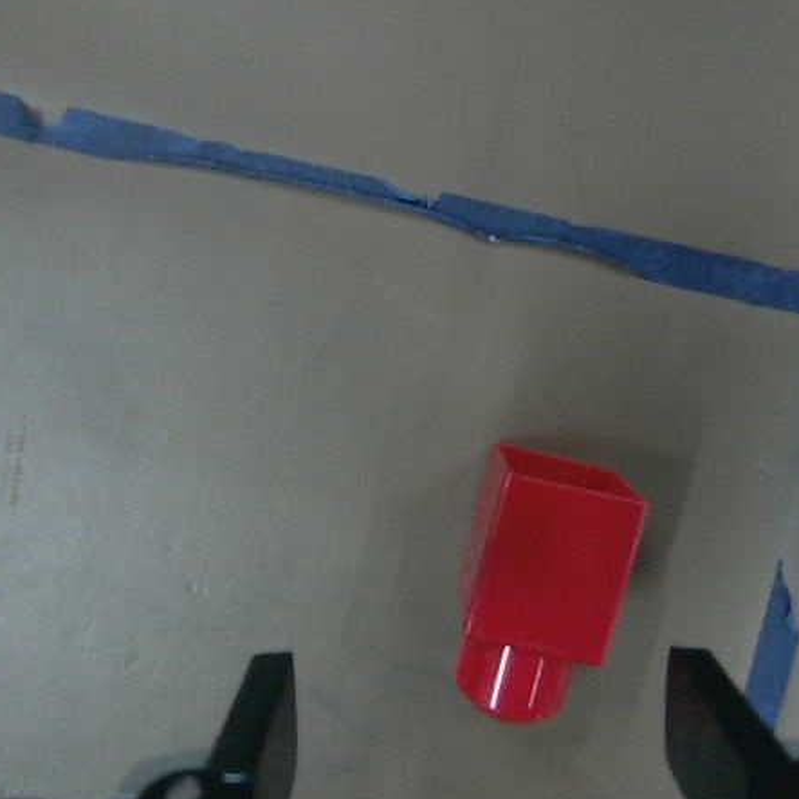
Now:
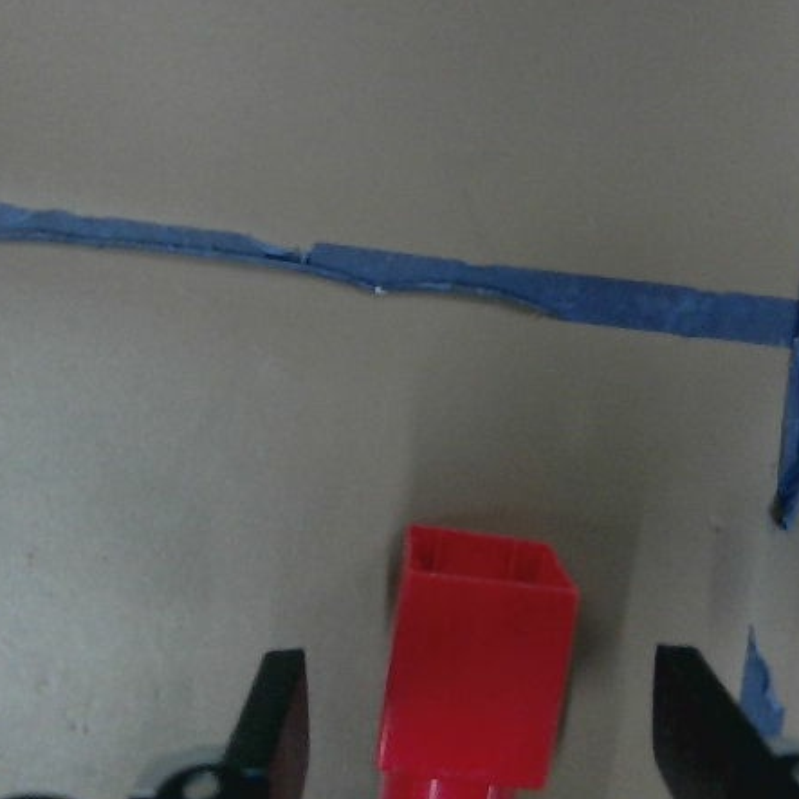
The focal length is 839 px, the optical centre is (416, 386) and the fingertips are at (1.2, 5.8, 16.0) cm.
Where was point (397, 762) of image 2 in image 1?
[480, 629]
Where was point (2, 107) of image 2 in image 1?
[181, 48]
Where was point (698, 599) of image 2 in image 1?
[738, 529]
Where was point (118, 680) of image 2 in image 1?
[232, 552]
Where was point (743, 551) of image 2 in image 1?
[781, 492]
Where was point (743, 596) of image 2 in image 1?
[777, 531]
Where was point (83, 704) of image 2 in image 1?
[201, 569]
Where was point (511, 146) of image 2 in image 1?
[618, 126]
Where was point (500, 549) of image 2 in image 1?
[577, 467]
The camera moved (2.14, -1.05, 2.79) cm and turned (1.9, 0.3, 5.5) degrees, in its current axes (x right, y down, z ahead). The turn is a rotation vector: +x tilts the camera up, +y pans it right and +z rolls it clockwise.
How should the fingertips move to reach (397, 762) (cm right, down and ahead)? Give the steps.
Same point in image 1: (480, 629)
Lens distortion: small
Corrected for the turn = (480, 629) rotated by (-1.9, -0.3, -5.5) degrees = (501, 652)
Disparity in y = 652 - 762 = -110 px
Pixels from centre = 652 - 386 = 266 px
Depth = (focal length · move down - pixels from centre · move ahead) / disparity = (839 · (-1.05) - 266 · 2.79) / (-110) = (-880.95 - 742.14) / (-110) = -1623.09 / (-110) = 14.8 cm
Right of the camera = (x - centre x) · depth / focal length = (397 - 416) · 14.8 / 839 = -0.3 cm
Down from the camera = (y - centre y) · depth / focal length = (762 - 386) · 14.8 / 839 = 6.6 cm
From the fingertips = (right, down, depth) - fingertips = (-0.3, 6.6, 14.8) - (1.2, 5.8, 16.0) = (-1.5, 0.8, -1.2) cm
If I closed now, would that point be between the fingertips? yes
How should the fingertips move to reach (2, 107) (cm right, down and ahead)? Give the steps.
Same point in image 1: (181, 48)
Lens distortion: small
Corrected for the turn = (181, 48) rotated by (-1.9, -0.3, -5.5) degrees = (149, 103)
Disparity in x = 149 - 2 = 147 px
Pixels from centre = 149 - 416 = -267 px
Depth = (focal length · move right - pixels from centre · move ahead) / disparity = (839 · 2.14 - (-267) · 2.79) / 147 = (1795.46 - (-744.93)) / 147 = 2540.39 / 147 = 17.3 cm
Right of the camera = (x - centre x) · depth / focal length = (2 - 416) · 17.3 / 839 = -8.5 cm
Down from the camera = (y - centre y) · depth / focal length = (107 - 386) · 17.3 / 839 = -5.8 cm
From the fingertips = (right, down, depth) - fingertips = (-8.5, -5.8, 17.3) - (1.2, 5.8, 16.0) = (-9.7, -11.6, 1.3) cm
If I closed now, would that point be between the fingertips? no
